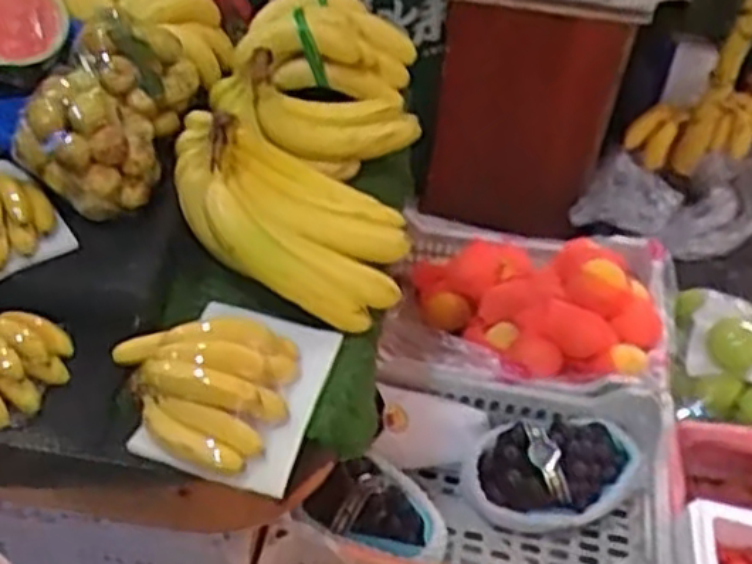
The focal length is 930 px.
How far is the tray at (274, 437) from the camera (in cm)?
90.7
